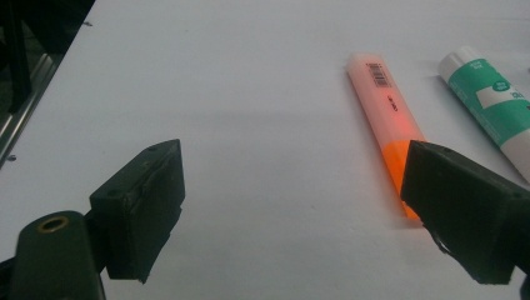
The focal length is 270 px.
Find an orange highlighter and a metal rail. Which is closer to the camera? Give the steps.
Orange highlighter: at (386, 118), depth ≈ 15.6 cm
Metal rail: at (19, 118), depth ≈ 100.3 cm
Depths: 15.6 < 100.3
Answer: orange highlighter
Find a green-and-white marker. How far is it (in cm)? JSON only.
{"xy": [494, 106], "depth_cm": 16.2}
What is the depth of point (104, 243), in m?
0.07
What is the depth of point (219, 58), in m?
0.20
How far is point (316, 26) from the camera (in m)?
0.23
